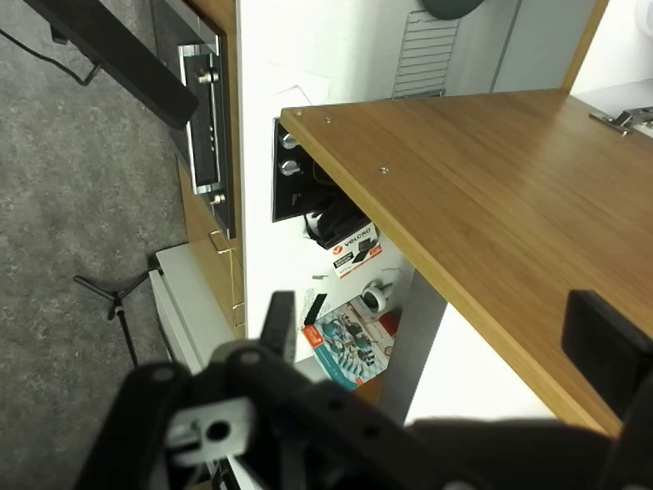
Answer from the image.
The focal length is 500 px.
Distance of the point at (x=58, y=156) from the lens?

196.0 cm

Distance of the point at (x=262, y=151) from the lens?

120.9 cm

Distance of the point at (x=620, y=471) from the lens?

7.3 cm

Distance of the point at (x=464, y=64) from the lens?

133.5 cm

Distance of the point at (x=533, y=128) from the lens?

59.4 cm

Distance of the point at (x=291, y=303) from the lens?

14.2 cm

